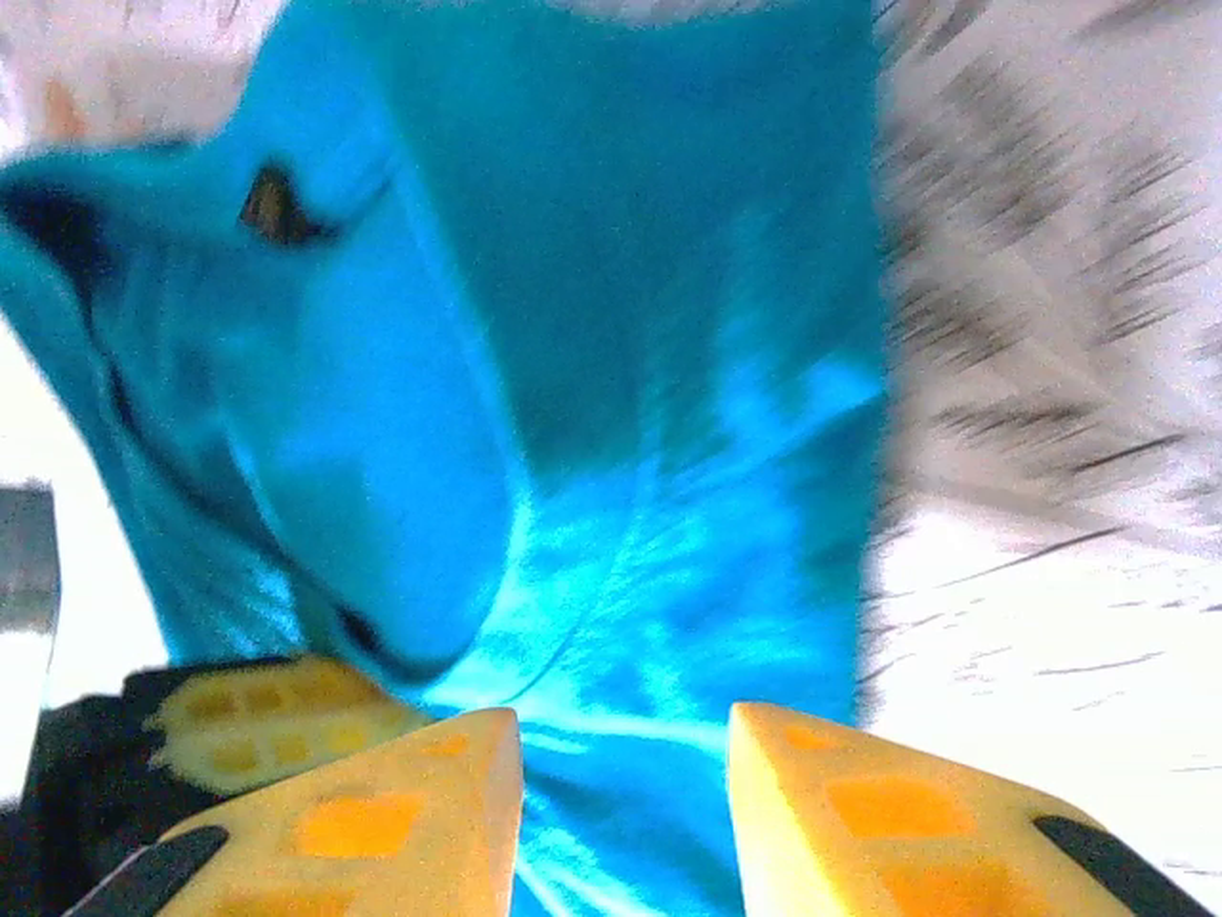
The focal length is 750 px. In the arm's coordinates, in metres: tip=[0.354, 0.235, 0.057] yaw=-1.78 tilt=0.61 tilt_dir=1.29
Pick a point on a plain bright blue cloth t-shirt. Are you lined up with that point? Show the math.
Plain bright blue cloth t-shirt: at (659, 507)
Where the gripper would land, going straight down: (745, 611)
Offset right in the picture: about -0.013 m
Offset up in the picture: about 0.018 m
Picture right, in the arm's axes = (cos(yaw), sin(yaw)) = (cos(-1.78), sin(-1.78)) = (-0.208, -0.978)
Picture up, in the arm's axes = (-sin(yaw), cos(yaw)) = (0.978, -0.208)
Move = offset right * picture right + offset up * picture up = -0.013 * (-0.208, -0.978) + 0.018 * (0.978, -0.208) = (0.020, 0.009) m
Goal = tip + move = (0.354, 0.235) + (0.020, 0.009) = (0.374, 0.244) m
Length of the move = sqrt(0.020^2 + 0.009^2) = 0.022 m
Lined up (within 0.02 m)? 0.022 >= 0.02, so no
